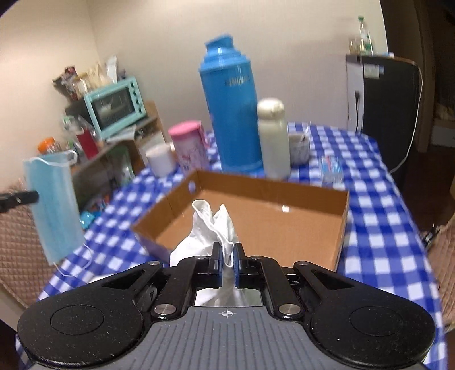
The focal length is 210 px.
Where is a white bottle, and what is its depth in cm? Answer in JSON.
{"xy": [272, 126], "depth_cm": 43.6}
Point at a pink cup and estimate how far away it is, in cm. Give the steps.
Pixel: (188, 136)
Edges: (175, 151), (207, 141)
Size in pixels = sqrt((207 - 175)^2 + (151 - 141)^2) = 34 px
Real size ≈ 9.5 cm
Depth = focal length * real size / size in pixels = 210 * 9.5 / 34 = 58.7 cm
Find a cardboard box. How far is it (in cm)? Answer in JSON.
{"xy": [288, 222], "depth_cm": 38.7}
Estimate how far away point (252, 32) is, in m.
0.88
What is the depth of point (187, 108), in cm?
128.5
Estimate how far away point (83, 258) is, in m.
0.41
